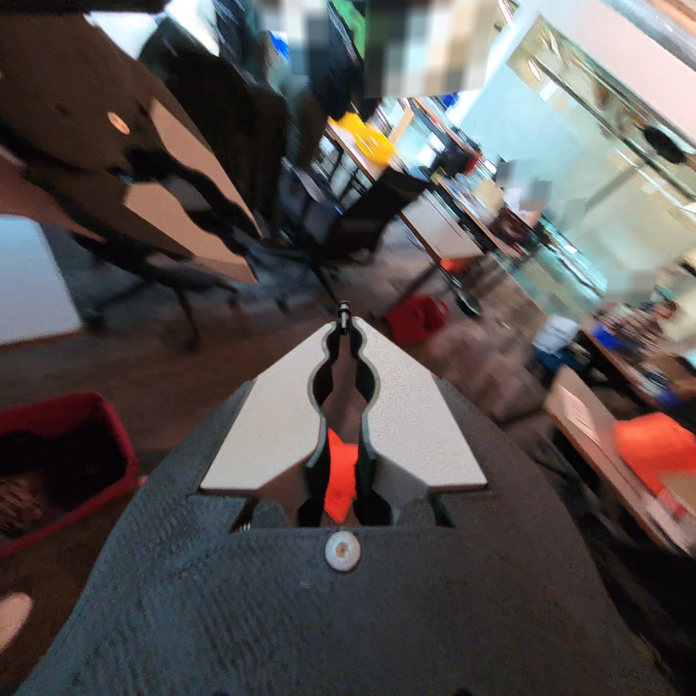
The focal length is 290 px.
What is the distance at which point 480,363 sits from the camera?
2.884 m

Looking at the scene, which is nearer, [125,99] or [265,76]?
[125,99]

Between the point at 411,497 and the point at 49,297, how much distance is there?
851 millimetres

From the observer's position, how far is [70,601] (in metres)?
0.850

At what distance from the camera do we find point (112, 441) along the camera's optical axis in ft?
3.420

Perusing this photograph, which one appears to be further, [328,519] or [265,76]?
[265,76]

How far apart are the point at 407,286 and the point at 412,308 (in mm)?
865

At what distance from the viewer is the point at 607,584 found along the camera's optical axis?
4.365ft

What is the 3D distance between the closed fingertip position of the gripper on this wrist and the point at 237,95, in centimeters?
134.7

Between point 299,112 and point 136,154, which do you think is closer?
point 136,154

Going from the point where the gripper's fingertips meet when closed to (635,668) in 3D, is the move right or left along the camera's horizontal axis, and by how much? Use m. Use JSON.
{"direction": "right", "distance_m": 0.042}

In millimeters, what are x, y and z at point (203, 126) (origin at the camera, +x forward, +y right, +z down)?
(1089, -540, -825)

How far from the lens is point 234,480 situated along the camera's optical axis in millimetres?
66

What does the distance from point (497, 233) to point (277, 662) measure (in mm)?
3836

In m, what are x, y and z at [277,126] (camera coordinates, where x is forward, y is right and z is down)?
(1.173, -0.285, -0.889)

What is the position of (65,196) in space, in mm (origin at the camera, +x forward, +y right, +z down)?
(124, -120, -64)

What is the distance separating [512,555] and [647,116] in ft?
19.552

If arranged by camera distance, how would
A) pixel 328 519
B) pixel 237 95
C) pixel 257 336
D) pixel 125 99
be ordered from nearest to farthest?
pixel 125 99, pixel 237 95, pixel 328 519, pixel 257 336

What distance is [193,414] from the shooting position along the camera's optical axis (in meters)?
1.289

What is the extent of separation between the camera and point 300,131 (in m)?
1.768

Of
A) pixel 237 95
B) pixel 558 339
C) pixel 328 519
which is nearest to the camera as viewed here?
pixel 237 95

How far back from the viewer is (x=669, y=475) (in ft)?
5.072

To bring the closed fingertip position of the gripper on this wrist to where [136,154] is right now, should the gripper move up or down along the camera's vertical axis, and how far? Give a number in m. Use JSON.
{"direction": "up", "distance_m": 0.096}

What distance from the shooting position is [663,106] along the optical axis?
338.1 centimetres

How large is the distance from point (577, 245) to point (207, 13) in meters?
5.128

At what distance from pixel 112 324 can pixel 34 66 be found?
153.3 cm

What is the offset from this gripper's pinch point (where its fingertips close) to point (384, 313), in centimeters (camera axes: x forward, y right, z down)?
(226.2, 30.6, -27.0)
